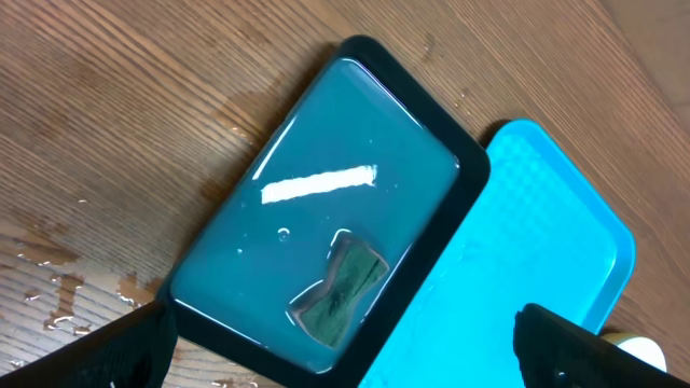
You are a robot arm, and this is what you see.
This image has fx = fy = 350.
From where the picture was taken, the sponge at x=343, y=288 is about 0.305 m away.
As the crow flies, the sponge at x=343, y=288 to the white glint at x=319, y=184 is 0.093 m.
Looking through the camera, the surface at x=335, y=186 is about 0.317 m away.
As far as I can tell, the white glint at x=319, y=184 is 0.311 m from the camera.
As the crow flies, the surface at x=306, y=142 to the surface at x=386, y=310 is 0.171 m.
Relative to the camera, the surface at x=272, y=230 sits at a depth of 0.300 m.
The surface at x=386, y=310 is farther from the camera than the surface at x=71, y=362 by 0.266 m.
The scene depth at the surface at x=294, y=164 is 0.301 m.
